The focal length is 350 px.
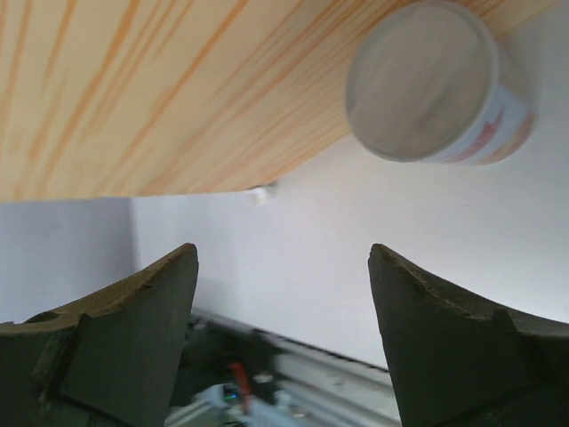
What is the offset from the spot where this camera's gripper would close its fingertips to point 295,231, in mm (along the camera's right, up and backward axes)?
(10, -2, -211)

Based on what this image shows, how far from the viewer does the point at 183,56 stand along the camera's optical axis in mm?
142

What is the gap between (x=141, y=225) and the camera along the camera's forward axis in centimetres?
61.0

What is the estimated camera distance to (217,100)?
18.1 cm

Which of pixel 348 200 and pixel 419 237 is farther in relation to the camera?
pixel 348 200

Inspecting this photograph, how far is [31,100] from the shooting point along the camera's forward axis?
5.45 inches

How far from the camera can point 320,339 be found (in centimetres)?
34.9

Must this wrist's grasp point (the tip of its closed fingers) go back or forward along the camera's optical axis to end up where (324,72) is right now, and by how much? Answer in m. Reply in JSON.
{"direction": "forward", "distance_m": 0.038}

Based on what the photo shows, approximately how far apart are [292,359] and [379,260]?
11.09 inches

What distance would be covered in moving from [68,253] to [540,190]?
0.658 m

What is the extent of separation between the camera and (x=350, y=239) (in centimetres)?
31.6

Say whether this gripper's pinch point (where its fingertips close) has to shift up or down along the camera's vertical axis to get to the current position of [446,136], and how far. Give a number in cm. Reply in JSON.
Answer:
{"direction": "up", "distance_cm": 4.9}

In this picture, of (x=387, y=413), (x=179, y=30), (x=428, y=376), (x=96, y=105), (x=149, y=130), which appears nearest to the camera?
(x=428, y=376)

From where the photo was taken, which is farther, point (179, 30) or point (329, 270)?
point (329, 270)

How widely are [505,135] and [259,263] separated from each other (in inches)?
11.23

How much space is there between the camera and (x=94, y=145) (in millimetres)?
184

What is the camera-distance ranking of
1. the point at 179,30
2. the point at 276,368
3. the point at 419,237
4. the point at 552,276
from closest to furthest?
the point at 179,30, the point at 552,276, the point at 419,237, the point at 276,368

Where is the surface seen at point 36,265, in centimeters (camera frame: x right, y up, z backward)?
(-40.7, -8.4, -55.6)

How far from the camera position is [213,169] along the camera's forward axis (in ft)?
0.885

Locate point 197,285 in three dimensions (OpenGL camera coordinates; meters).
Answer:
(-0.128, -0.103, -0.497)

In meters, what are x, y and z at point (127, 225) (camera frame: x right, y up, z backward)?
(-0.307, -0.023, -0.664)

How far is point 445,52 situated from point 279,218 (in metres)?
0.256

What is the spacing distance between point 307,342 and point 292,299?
0.046 metres

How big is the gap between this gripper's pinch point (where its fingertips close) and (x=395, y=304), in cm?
5.3

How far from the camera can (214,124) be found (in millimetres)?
204

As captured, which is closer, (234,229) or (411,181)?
(411,181)

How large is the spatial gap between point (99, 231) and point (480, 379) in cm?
67.7
